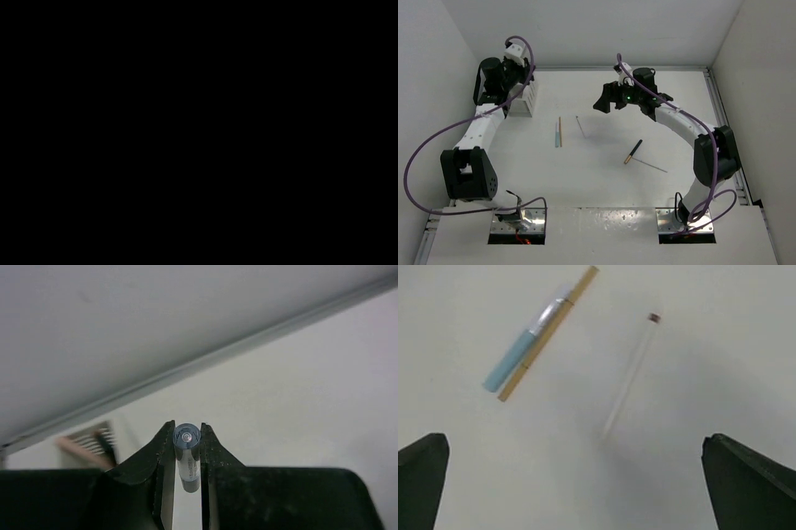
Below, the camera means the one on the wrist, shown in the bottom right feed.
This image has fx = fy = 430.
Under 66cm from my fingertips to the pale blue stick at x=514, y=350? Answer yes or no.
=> Yes.
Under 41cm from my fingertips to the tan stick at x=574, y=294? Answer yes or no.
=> Yes.
